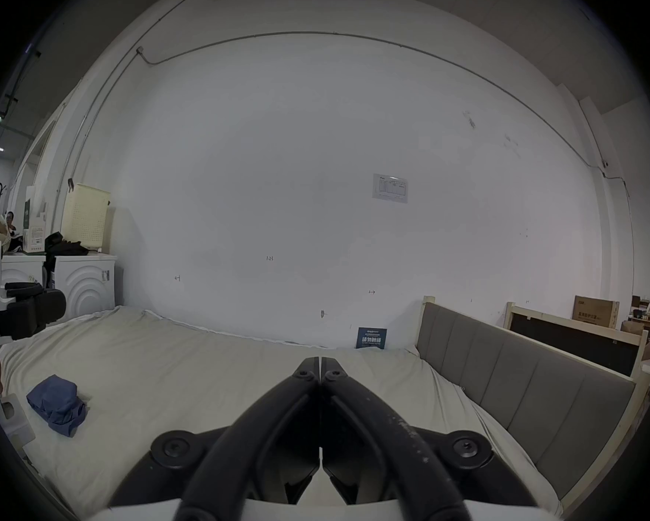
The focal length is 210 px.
Okay, the spot at column 447, row 391 versus the spot at column 257, row 103: which one's closer to the camera?
=> The spot at column 447, row 391
Measure the spot at column 142, row 208 to the spot at column 255, row 184, straight line.
=> About 96.7 centimeters
How far from the spot at column 266, row 260 is the spot at column 359, row 90?
=> About 138.8 centimeters
I'm wondering how far the spot at column 257, row 103 is from the spot at column 447, row 391.
=> About 197.0 centimeters
How far does the spot at column 408, row 242 lie from the point of view of this shot?
=> About 120.5 centimeters
What depth does the camera see the spot at column 266, row 260 at?
=> About 118.7 centimeters
